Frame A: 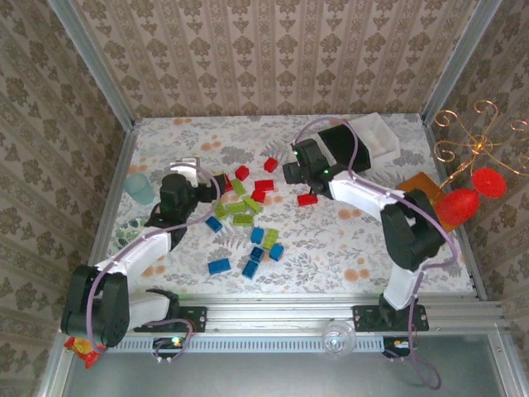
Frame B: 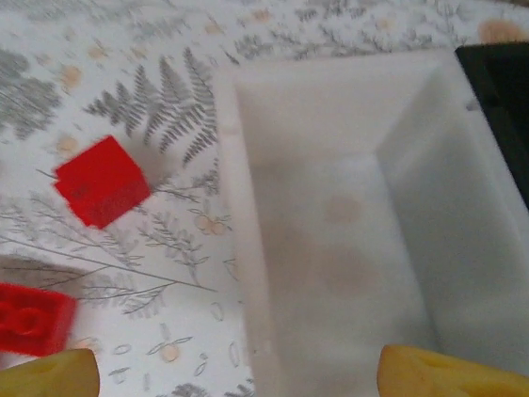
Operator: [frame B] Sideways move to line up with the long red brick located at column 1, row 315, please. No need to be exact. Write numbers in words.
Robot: Left by one hundred sixteen millimetres.
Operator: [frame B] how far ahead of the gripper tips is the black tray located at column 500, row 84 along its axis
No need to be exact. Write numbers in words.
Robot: One hundred thirty-one millimetres.
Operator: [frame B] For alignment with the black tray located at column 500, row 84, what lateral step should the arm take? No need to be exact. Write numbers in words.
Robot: Right by one hundred thirty-seven millimetres.
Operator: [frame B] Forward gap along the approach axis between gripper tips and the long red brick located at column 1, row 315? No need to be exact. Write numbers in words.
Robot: Seventy-six millimetres.
